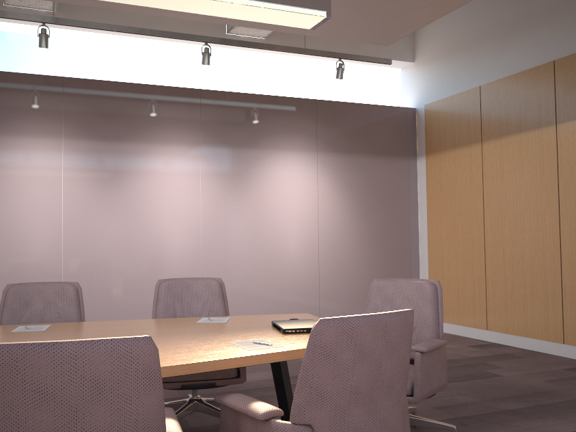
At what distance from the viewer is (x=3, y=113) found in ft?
20.7

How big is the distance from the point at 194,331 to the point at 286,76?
557 centimetres

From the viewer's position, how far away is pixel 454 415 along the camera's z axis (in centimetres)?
417

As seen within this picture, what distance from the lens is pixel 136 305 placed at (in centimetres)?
680

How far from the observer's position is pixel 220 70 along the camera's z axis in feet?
25.2

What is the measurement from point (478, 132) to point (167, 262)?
4016 mm

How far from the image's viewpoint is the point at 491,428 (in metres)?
3.89

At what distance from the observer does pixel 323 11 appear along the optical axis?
3.25m

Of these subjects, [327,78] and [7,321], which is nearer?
[7,321]

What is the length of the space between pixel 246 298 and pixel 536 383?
3.44 meters

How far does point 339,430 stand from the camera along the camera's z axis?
6.65 feet

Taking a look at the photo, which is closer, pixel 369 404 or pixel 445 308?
pixel 369 404

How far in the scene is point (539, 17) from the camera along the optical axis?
21.4 ft

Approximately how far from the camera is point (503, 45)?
7007 mm

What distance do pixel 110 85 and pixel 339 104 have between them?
2.95 m

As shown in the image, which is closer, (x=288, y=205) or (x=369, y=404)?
(x=369, y=404)

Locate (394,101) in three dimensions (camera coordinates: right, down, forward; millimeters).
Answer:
(1531, -1646, 8755)

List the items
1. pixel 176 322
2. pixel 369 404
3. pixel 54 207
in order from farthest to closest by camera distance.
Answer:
pixel 54 207 → pixel 176 322 → pixel 369 404

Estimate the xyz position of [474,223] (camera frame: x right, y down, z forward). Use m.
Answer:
(2.26, 0.09, 7.41)

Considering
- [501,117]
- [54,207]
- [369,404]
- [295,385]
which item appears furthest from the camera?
[501,117]

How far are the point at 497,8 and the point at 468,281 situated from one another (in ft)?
10.6

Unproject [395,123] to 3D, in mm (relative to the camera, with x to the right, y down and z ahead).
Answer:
(1479, -1270, 8353)

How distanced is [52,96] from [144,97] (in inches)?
39.5
